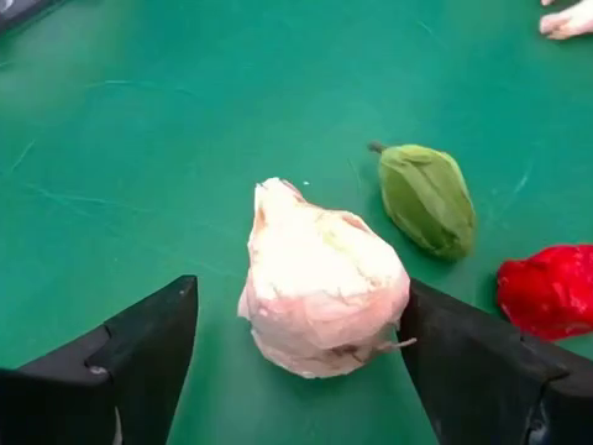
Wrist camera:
[request] How long is the small green pepper near (428, 199) from one end to the other?
[reply] Approx. 3.6 centimetres
[request] the white garlic bulb near (320, 283), width
[reply] Approx. 3.6 centimetres
[request] How far is the small red pepper near (571, 287) away from the small green pepper near (428, 199)?
[reply] Approx. 4.1 centimetres
